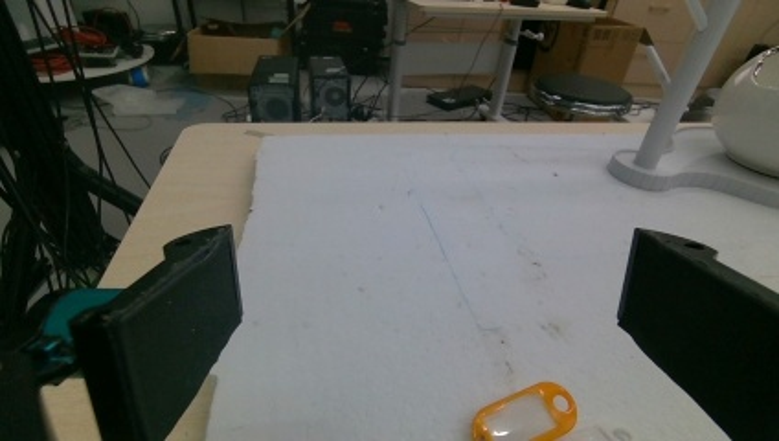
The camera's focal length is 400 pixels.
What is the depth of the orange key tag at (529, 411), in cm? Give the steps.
True span: about 4.2 cm
Edges: (478, 411), (575, 411)
Span in pixels = 575 - 478 = 97 px
Distance = focal length * true span / span in pixels = 400 * 4.2 / 97 = 17.3 cm
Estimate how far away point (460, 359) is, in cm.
20.6
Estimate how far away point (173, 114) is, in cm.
212.3
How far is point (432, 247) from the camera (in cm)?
27.9
